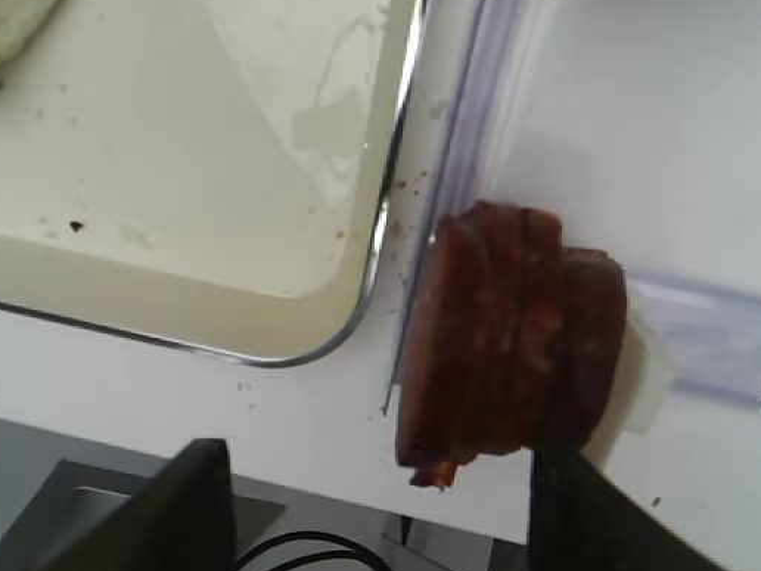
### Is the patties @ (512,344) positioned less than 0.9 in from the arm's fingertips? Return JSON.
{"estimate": false}

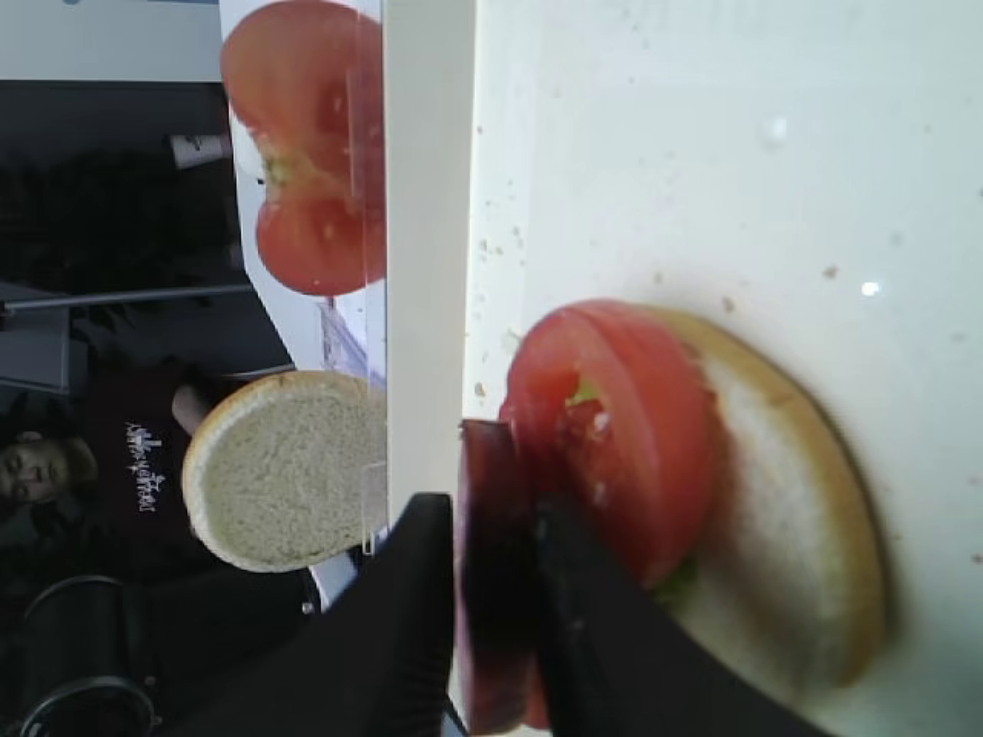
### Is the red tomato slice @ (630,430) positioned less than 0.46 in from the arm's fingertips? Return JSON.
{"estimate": false}

